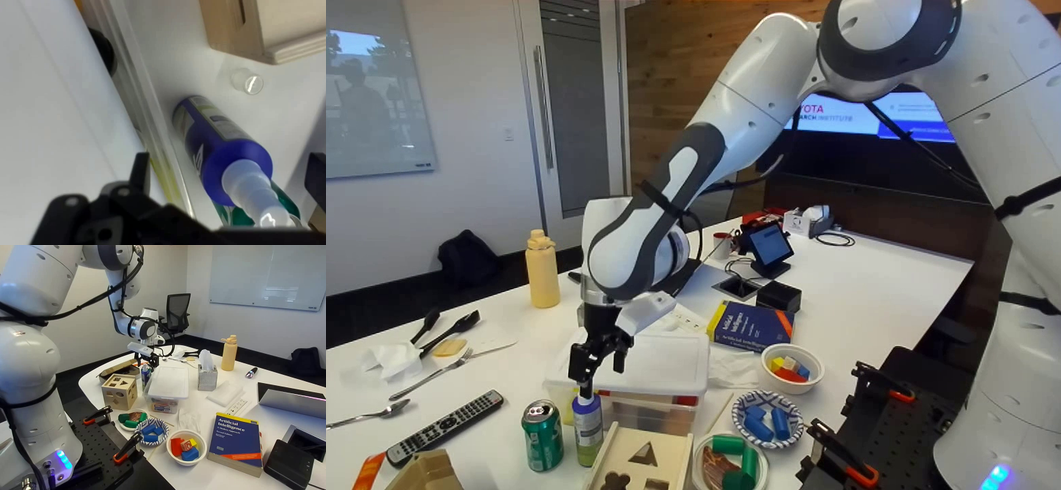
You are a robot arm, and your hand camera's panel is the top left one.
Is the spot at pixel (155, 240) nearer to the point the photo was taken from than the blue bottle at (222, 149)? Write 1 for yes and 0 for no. 1
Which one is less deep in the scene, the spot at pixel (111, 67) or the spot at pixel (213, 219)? spot at pixel (111, 67)
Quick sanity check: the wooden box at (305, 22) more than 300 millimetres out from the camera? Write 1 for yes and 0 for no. 0
